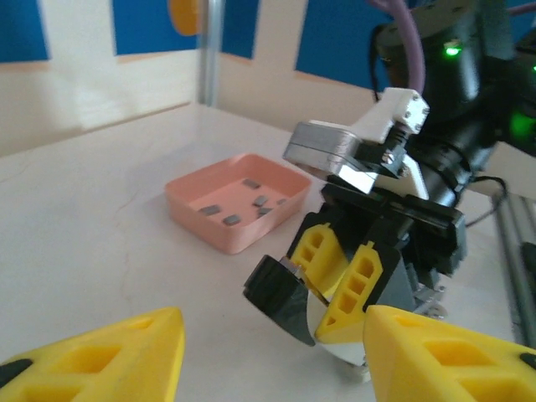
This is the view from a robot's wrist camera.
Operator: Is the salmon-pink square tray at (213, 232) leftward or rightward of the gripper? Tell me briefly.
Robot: That's left.
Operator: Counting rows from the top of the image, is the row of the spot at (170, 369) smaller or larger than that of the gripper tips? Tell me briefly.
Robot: The row number is larger for the spot at (170, 369).
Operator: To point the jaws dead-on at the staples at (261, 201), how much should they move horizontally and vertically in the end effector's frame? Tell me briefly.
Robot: Shift 14 mm to the left and 139 mm down.
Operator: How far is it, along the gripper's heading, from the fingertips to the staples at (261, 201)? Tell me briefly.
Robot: I'd say 367 mm.
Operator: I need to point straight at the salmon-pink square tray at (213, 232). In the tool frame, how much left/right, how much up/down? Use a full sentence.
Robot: The gripper should go 65 mm to the left and 123 mm down.
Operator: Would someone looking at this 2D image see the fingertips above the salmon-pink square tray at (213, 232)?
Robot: No.
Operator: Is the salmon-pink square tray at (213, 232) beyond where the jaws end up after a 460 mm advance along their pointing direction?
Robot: no
